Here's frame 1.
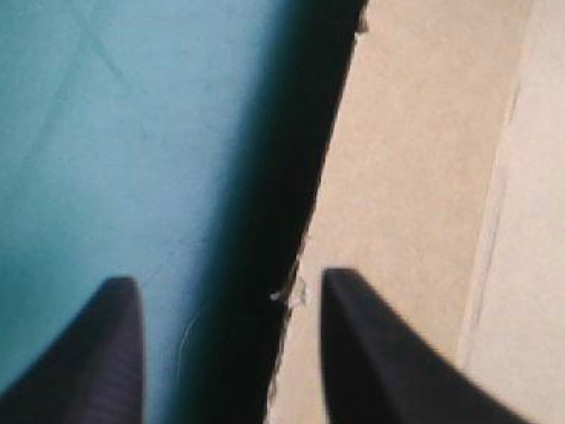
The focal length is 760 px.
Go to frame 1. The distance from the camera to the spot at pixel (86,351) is 9 centimeters.
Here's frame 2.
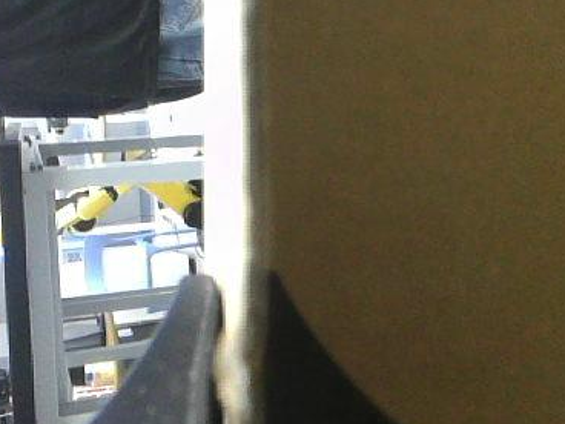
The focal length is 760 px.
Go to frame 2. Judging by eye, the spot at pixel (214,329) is 10 centimeters from the camera.
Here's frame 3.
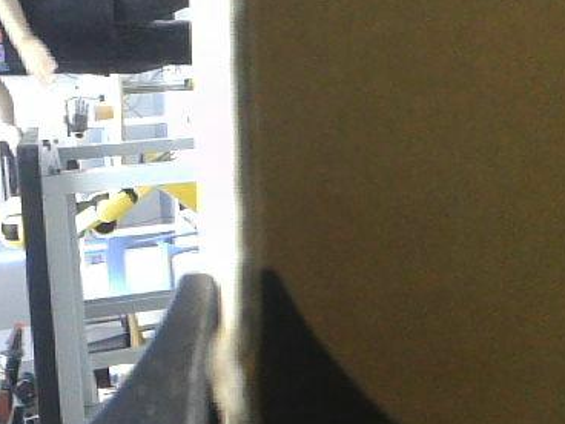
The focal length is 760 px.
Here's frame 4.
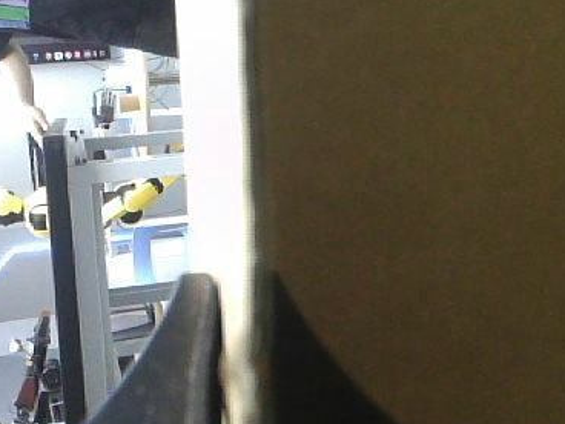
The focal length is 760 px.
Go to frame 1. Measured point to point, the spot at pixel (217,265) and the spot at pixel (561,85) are 17 centimeters apart.
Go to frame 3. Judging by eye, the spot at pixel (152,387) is 9 centimeters from the camera.
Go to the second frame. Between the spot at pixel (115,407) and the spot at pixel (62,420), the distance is 216 centimeters.
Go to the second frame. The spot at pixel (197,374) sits 9 centimeters from the camera.
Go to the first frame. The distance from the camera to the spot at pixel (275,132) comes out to 26 centimeters.
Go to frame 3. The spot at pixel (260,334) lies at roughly 10 centimeters from the camera.
